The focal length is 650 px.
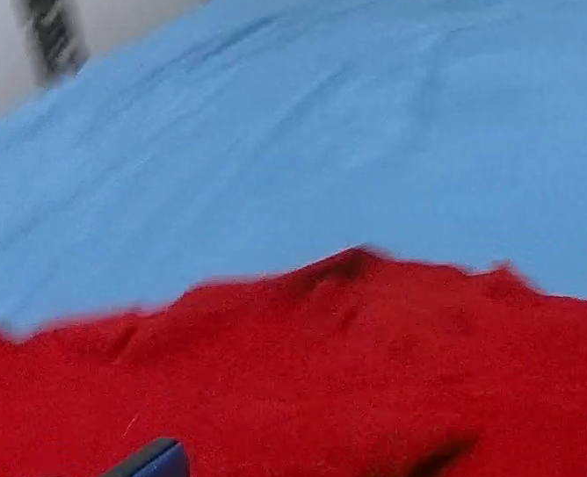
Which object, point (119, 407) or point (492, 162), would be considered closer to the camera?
point (119, 407)

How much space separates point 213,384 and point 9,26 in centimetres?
97.2

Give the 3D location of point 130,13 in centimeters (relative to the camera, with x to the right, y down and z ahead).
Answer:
(-35.0, -47.4, 129.7)

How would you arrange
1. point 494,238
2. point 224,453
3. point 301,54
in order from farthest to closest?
point 301,54
point 494,238
point 224,453

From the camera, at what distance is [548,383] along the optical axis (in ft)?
0.911

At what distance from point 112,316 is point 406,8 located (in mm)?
721

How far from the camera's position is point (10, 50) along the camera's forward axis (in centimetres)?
105.2

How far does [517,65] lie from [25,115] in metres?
0.580

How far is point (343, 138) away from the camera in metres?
0.555

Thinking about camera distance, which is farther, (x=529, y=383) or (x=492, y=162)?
(x=492, y=162)

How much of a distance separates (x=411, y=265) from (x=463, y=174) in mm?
125

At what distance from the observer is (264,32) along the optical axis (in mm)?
908

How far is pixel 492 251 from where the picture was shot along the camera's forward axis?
0.377 m

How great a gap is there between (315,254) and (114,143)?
1.060ft

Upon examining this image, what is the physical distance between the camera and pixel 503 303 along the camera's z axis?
333mm

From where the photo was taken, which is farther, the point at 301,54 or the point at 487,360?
the point at 301,54

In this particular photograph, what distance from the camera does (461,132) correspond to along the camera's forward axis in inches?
20.90

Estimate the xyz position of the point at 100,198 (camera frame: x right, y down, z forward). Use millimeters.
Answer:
(-164, -36, 539)

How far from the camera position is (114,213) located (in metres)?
0.515

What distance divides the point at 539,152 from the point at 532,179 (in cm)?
4.8

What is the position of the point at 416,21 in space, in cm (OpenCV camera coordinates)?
(16.1, -30.1, 85.6)

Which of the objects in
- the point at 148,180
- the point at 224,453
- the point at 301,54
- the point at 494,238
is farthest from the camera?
the point at 301,54

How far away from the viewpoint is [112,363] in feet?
1.147
